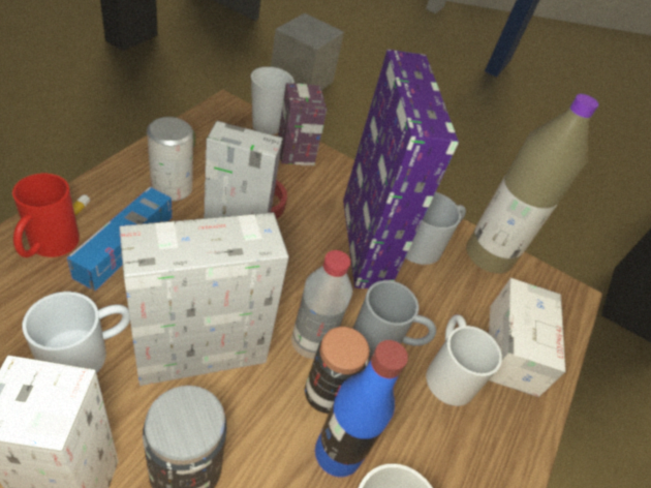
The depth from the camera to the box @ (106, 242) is 736 mm.
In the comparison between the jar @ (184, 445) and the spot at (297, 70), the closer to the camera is the jar @ (184, 445).
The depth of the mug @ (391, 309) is 763 mm.
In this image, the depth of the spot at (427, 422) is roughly 699 mm.
